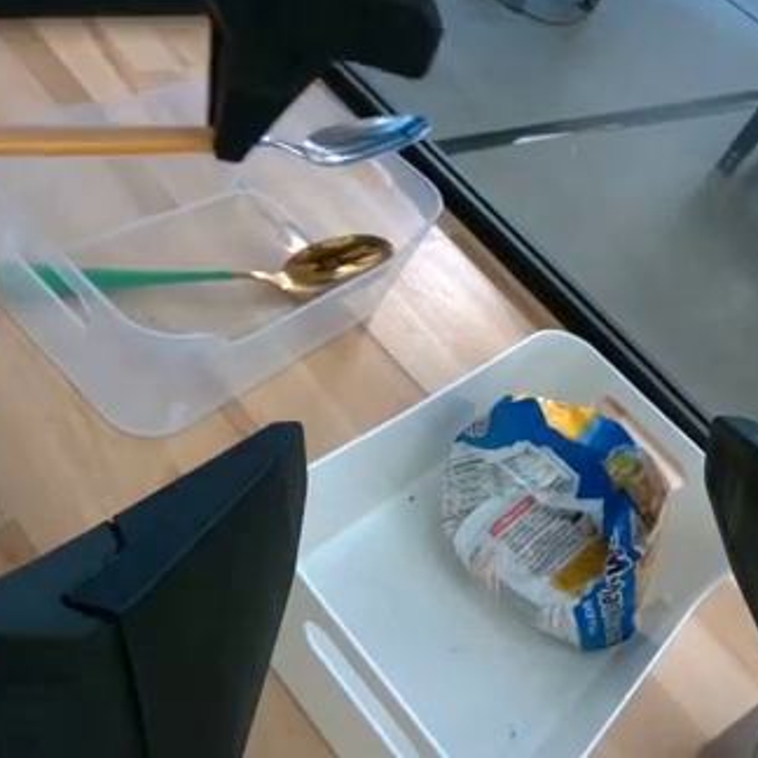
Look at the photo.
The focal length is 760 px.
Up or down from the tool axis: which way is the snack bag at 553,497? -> down
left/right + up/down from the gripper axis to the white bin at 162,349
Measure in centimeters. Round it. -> 12 cm left, then 5 cm down
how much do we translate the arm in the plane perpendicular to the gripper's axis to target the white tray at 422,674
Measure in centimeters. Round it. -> 2 cm left, then 19 cm down
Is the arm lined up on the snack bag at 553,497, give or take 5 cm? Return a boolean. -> false
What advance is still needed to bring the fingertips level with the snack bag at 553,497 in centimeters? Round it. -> 17 cm
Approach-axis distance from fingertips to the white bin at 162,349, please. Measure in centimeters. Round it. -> 17 cm
